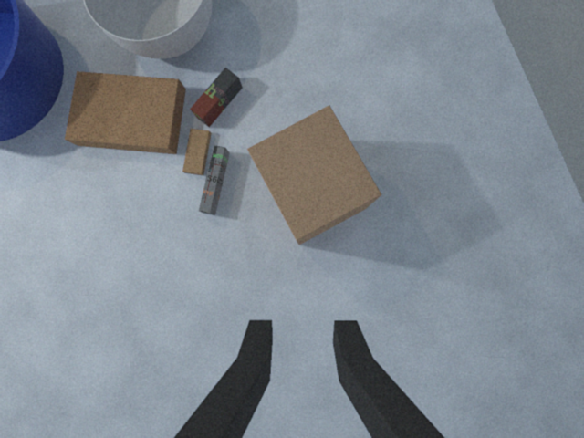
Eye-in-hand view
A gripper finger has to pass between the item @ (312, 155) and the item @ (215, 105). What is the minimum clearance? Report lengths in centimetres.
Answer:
8 centimeters
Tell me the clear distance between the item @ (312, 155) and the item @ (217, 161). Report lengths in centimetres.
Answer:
4 centimeters
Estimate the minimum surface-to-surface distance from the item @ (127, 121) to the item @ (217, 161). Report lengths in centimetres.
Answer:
5 centimeters
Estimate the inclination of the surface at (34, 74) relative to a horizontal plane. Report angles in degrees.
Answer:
82 deg
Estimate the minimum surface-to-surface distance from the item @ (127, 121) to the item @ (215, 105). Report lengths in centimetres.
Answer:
2 centimeters
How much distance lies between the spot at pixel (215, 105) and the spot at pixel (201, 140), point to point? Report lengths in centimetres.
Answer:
4 centimeters
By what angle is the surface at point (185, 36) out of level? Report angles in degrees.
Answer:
85 deg
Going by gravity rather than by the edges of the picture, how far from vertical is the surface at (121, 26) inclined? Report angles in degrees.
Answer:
33 deg
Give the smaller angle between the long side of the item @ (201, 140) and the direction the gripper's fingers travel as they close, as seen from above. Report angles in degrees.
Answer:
82 deg
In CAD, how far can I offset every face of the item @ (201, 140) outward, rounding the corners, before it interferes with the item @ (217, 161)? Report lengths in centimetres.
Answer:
1 centimeter
